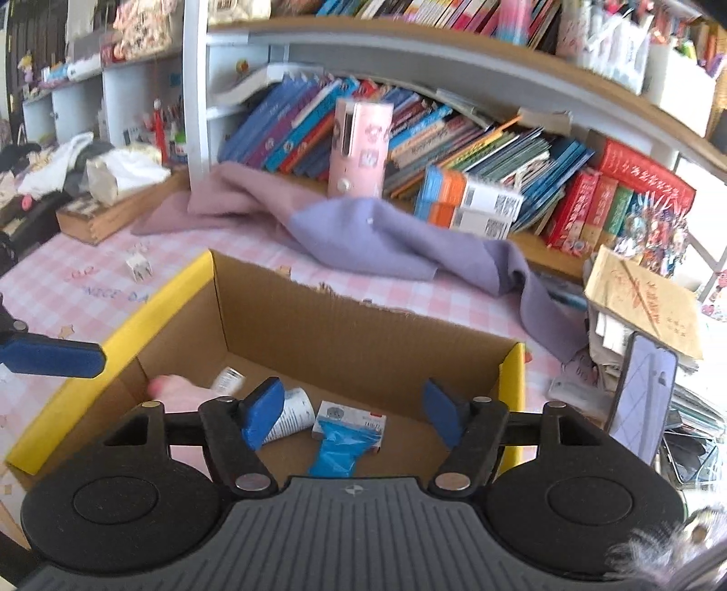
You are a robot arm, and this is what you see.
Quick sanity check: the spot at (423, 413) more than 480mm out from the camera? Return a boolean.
False
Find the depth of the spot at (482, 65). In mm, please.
406mm
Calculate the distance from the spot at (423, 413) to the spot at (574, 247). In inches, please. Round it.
17in
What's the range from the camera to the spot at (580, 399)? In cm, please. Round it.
29cm
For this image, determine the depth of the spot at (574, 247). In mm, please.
487mm
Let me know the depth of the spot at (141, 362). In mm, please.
197mm
